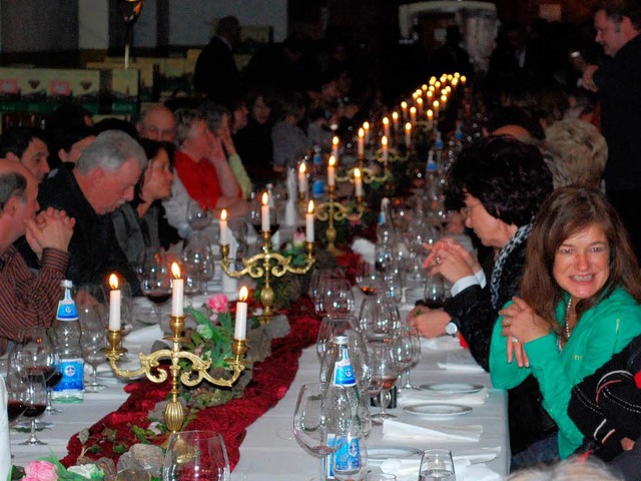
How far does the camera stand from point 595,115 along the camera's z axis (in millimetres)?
7234

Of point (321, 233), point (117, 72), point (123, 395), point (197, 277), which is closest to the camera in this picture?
point (123, 395)

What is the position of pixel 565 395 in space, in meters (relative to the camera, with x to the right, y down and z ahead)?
(0.59, 0.37, 2.88)

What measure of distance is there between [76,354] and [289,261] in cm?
111

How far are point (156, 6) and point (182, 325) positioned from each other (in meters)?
11.5

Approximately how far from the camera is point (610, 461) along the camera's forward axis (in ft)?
8.00

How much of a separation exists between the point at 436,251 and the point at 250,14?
11777 mm

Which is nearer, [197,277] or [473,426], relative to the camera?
[473,426]

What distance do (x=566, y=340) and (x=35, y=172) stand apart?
2906mm

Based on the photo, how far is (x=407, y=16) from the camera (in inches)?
907

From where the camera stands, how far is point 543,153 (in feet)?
13.3

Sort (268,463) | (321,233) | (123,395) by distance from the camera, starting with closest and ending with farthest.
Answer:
(268,463) → (123,395) → (321,233)

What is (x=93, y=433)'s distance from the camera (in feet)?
8.11

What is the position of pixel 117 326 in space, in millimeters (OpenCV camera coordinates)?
(-436, 184, 2592)

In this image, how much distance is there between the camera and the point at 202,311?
3639 millimetres

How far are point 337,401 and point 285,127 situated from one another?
763 cm

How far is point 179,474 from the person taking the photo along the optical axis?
5.67 feet

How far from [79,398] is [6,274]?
33.6 inches

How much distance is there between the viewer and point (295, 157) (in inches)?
307

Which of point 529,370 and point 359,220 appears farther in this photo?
point 359,220

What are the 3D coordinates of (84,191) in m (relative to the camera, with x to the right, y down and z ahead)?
(-0.88, -0.18, 4.49)

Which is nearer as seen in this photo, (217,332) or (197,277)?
(217,332)

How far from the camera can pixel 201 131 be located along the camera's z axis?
663cm
